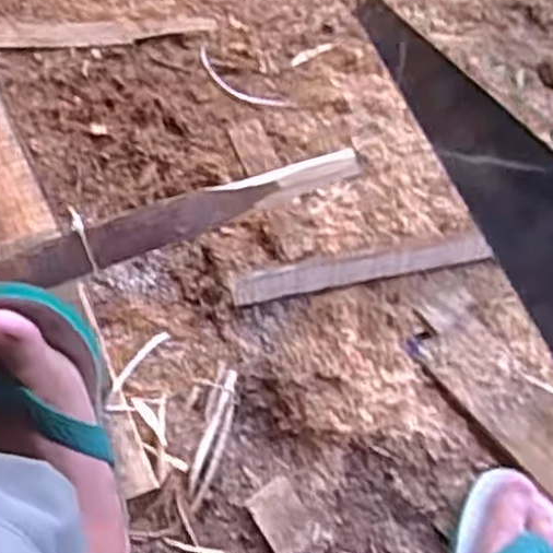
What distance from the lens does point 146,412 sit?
2.102 ft

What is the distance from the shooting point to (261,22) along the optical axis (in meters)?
0.725

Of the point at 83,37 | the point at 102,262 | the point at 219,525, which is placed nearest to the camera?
the point at 102,262

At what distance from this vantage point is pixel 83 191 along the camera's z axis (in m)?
0.676

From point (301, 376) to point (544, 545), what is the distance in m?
0.215

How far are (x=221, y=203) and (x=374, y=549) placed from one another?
12.34 inches

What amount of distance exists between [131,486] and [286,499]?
124mm

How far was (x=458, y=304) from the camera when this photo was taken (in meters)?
0.678

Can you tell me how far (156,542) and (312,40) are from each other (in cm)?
44.2

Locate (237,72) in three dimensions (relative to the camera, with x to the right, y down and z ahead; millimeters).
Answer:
(-35, -183, 714)

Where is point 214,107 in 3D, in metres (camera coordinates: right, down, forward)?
(-0.055, -0.149, 0.700)

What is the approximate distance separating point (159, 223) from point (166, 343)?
16.9cm

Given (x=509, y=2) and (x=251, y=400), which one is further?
(x=509, y=2)

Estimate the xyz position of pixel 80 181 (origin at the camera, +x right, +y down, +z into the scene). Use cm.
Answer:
(-17.0, -8.2, 67.8)

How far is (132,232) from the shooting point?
503 mm

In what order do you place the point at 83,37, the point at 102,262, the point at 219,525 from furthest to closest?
1. the point at 83,37
2. the point at 219,525
3. the point at 102,262

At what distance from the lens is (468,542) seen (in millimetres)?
645

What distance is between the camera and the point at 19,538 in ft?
1.166

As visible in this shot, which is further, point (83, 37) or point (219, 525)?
point (83, 37)

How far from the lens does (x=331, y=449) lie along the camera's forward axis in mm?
663

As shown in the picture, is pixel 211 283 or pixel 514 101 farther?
pixel 514 101

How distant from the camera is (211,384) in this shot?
647 mm

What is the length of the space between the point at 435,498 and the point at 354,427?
3.45 inches
